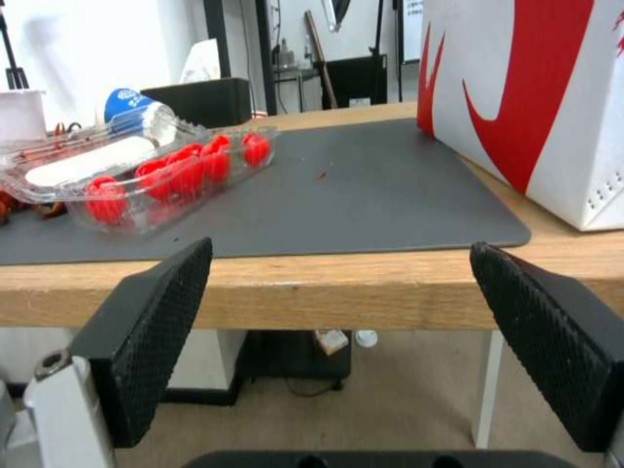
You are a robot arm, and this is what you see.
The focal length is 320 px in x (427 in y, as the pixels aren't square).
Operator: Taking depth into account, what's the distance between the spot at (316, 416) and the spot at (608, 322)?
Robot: 1065 mm.
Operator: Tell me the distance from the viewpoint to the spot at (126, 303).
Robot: 85 mm.
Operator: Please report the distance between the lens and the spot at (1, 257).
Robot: 228 mm.
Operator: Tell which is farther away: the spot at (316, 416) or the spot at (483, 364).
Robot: The spot at (316, 416).
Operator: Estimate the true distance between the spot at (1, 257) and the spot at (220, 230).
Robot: 163 mm.
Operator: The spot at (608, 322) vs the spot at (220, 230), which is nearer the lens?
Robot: The spot at (608, 322).
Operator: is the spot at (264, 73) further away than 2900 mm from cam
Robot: No.
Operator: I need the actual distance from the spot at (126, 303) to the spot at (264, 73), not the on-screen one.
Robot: 1241 mm.
